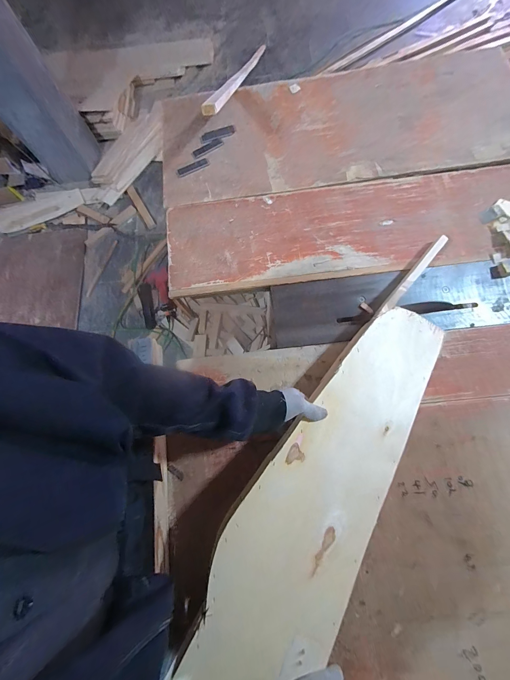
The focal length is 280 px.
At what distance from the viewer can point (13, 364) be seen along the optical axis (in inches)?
9.87

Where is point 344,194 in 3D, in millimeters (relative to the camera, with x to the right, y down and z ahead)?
(230, -375, 724)

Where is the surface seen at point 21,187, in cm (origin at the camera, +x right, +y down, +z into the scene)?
(-159.7, -104.4, 191.9)

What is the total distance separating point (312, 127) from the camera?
2.600 feet

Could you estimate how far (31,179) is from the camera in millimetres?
1877

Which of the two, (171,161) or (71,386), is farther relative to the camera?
(171,161)

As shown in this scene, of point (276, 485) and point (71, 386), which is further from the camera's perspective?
point (276, 485)

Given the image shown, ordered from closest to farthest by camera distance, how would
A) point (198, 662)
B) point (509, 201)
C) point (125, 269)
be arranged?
point (198, 662)
point (509, 201)
point (125, 269)

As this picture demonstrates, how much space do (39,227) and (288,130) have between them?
72.71 inches

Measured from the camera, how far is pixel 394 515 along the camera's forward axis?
1.729 feet

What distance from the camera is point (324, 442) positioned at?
1.593 ft

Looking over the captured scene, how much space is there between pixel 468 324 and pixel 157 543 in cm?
78.0

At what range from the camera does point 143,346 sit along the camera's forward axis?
604 mm

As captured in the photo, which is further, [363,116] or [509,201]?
[363,116]

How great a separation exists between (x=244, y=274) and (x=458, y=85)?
86.1 cm

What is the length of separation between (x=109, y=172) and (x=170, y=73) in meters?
1.006

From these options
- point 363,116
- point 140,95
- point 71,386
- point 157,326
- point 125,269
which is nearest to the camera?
point 71,386

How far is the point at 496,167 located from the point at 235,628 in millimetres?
1141

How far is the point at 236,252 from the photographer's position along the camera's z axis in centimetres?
69.1

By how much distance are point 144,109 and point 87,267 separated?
4.096 feet

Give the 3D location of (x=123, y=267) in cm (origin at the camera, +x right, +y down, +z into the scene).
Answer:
(-80.7, -44.6, 171.5)

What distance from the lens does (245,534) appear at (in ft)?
1.444

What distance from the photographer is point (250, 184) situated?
0.743m
